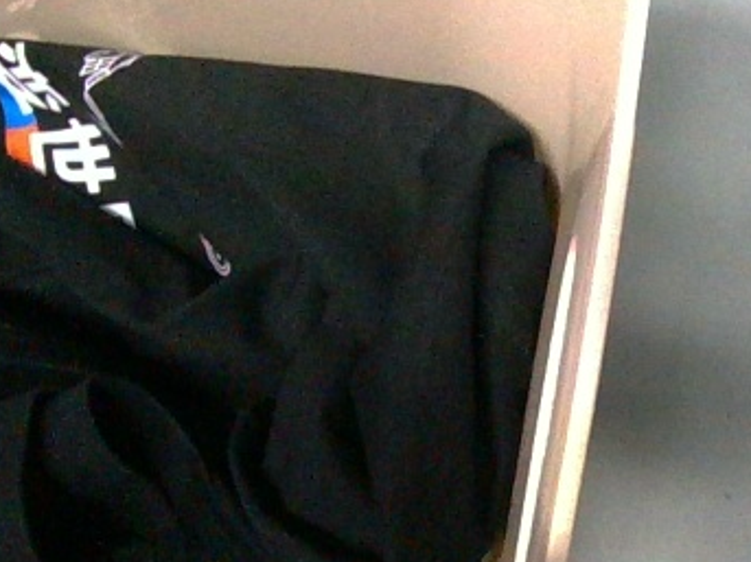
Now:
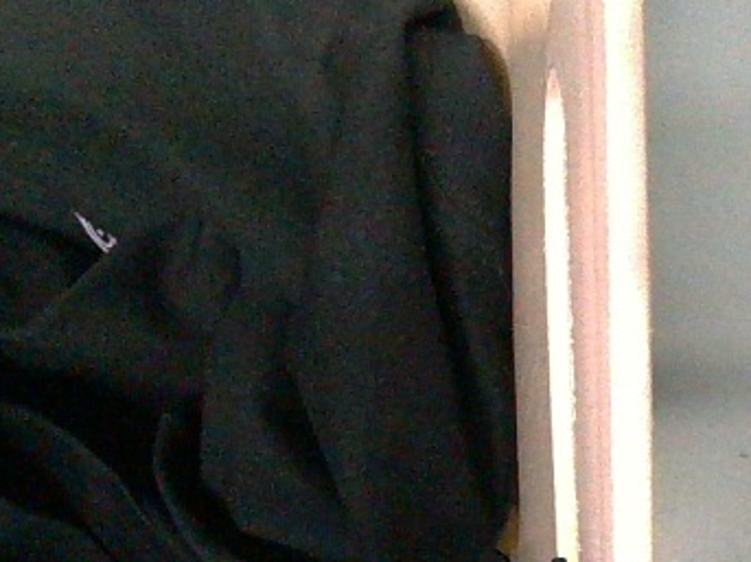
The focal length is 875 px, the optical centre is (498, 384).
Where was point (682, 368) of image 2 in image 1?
[683, 415]
